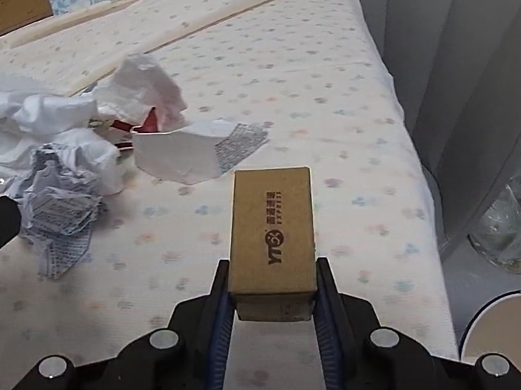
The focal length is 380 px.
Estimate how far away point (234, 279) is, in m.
0.10
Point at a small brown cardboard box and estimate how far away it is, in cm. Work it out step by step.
Position in the image: (271, 245)
Edges: (231, 244), (313, 244)
Span in the image = 313 − 231 = 82 px
True span ≈ 2.5 cm
Depth = focal length × true span ÷ span in the image = 380 × 2.5 ÷ 82 = 11.6 cm
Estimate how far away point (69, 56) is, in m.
0.40
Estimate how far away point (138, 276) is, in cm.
18.4
